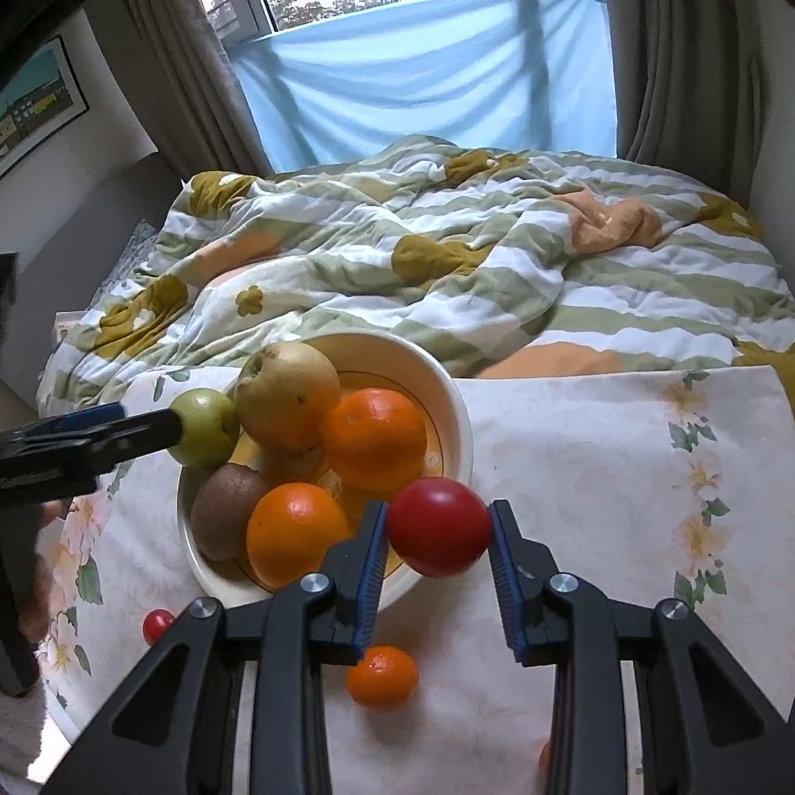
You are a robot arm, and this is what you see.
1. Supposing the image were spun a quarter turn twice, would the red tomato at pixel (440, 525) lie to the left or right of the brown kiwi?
Left
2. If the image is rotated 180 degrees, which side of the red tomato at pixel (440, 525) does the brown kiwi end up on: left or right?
Right
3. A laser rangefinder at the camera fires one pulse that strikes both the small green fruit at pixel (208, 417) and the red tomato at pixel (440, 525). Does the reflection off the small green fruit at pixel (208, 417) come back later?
Yes
